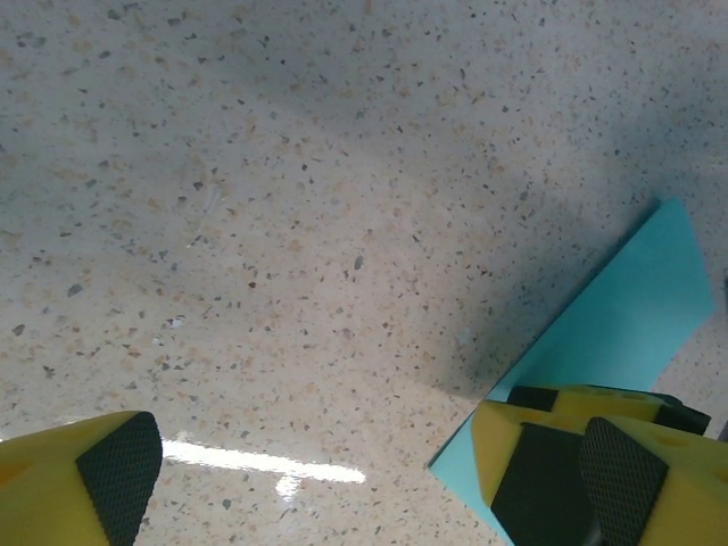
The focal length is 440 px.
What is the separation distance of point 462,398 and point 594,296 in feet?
0.30

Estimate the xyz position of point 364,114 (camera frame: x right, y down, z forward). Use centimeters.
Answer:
(0.0, -5.8, 16.3)

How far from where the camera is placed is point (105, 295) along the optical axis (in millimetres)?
139

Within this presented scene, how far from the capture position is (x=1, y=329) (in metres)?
0.13

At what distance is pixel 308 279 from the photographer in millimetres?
166

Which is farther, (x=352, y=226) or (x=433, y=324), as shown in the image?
(x=433, y=324)

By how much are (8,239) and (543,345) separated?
220 millimetres

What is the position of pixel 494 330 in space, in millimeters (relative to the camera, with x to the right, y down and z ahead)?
(61, 27, 208)

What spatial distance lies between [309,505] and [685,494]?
15.3 centimetres

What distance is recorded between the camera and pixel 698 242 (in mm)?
262

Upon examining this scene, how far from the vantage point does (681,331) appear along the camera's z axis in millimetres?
270

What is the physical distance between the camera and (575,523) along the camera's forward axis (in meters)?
0.14

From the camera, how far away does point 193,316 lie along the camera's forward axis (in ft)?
0.50

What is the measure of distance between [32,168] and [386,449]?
0.17 metres

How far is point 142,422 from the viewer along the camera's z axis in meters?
0.09

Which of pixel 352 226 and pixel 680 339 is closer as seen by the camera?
pixel 352 226

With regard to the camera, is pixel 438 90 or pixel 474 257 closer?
pixel 438 90

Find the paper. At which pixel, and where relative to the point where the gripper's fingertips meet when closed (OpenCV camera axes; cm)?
(621, 324), offset (14.3, -0.5, 15.2)
